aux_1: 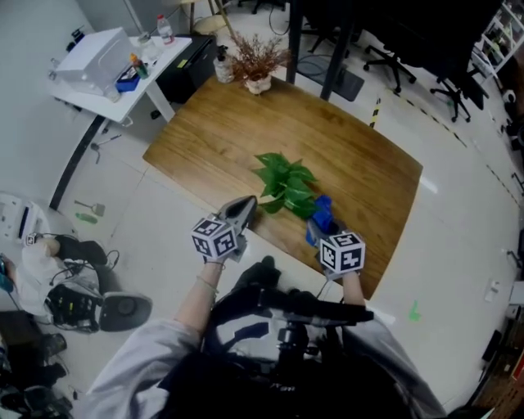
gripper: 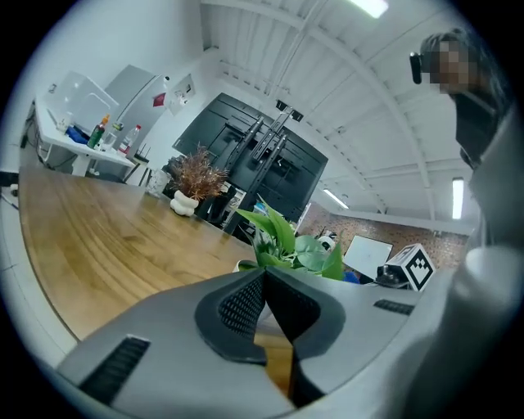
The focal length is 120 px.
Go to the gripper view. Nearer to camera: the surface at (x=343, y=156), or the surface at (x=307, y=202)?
the surface at (x=307, y=202)

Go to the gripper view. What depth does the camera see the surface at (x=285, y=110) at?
approximately 88.2cm

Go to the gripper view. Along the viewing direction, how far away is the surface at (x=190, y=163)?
approximately 44.7cm

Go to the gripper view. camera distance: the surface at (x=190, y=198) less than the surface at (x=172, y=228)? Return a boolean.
false

